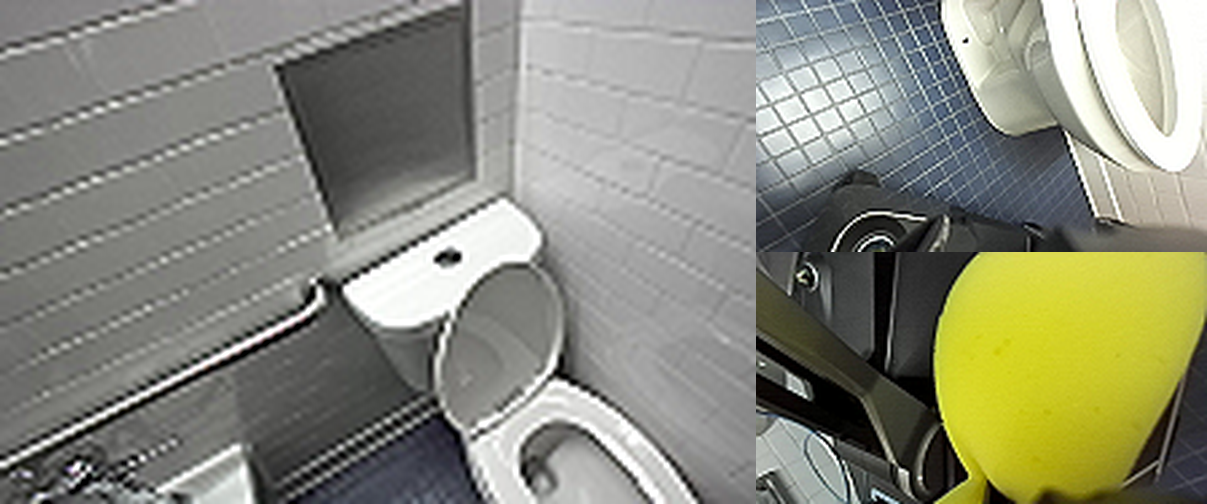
distance from the dark blue mosaic floor at pixel <856, 86> to the spot at pixel <977, 127>: 35 cm
the dark blue mosaic floor at pixel <856, 86> depth value: 58 cm
closest to lens, the spot at pixel <1079, 76> or the spot at pixel <840, 127>: the spot at pixel <1079, 76>
the spot at pixel <945, 54> depth estimate: 69 cm
viewer distance to the spot at pixel <939, 170>: 68 cm
the spot at pixel <1079, 76> distance from the spot at pixel <840, 127>: 52 cm
nearer the camera, the spot at pixel <1079, 119> or the spot at pixel <864, 60>: the spot at pixel <1079, 119>
range the spot at pixel <939, 170> to the spot at pixel <1079, 119>: 41 cm
